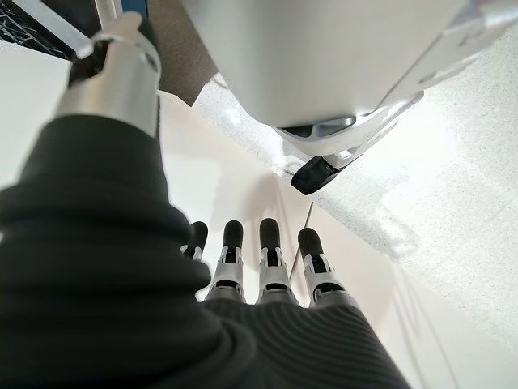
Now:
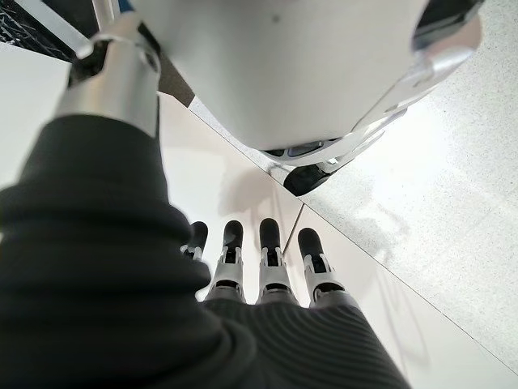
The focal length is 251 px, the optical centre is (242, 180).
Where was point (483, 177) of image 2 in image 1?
[497, 171]
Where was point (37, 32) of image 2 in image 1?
[38, 34]
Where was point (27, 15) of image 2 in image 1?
[27, 17]
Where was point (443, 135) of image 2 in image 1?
[454, 129]
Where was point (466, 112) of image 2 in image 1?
[478, 104]
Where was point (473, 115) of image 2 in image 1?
[485, 107]
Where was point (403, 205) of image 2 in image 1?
[415, 201]
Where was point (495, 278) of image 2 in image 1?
[511, 274]
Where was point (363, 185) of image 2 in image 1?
[372, 181]
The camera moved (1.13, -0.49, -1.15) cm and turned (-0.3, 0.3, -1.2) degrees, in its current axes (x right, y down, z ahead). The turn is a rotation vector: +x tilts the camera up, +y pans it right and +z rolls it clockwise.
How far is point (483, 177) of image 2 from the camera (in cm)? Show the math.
Match in image 1: (497, 171)
Lens distortion: too large to triangulate
Estimated depth ≈ 52.3 cm
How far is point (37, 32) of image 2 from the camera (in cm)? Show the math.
Match in image 1: (38, 34)
Lens distortion: too large to triangulate
Estimated depth ≈ 59.1 cm
